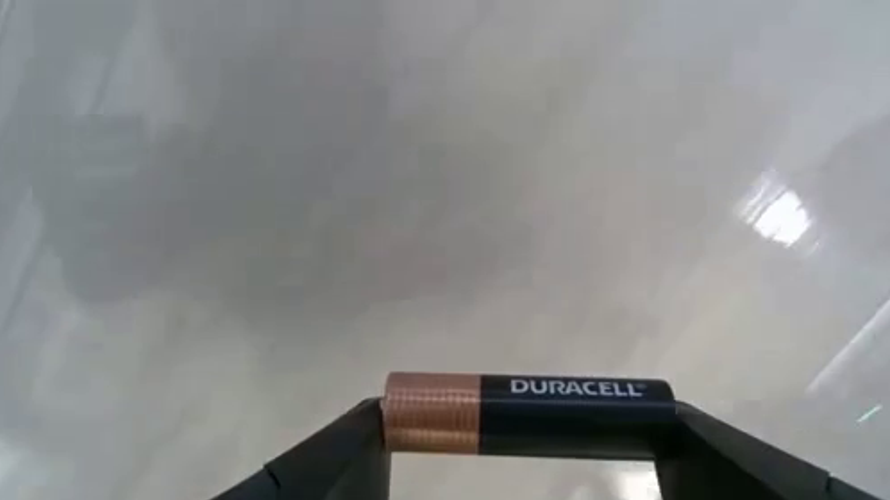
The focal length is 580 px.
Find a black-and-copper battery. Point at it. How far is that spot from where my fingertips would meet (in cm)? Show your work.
Where the fingertips would meet: pixel (505, 428), depth ≈ 11.0 cm
Black-and-copper battery: pixel (537, 416), depth ≈ 9.3 cm
Forward = object depth - fingertip depth = 9.3 - 11.0 = -1.7 cm
Right of the fingertips ≈ 0.3 cm
Down from the fingertips ≈ -0.5 cm
Distance = sqrt(forward^2 + right^2 + down^2) = sqrt((-1.7)^2 + 0.3^2 + (-0.5)^2) = 1.8 cm
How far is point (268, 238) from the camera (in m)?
0.116
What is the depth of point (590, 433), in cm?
9.3
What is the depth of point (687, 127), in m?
0.128
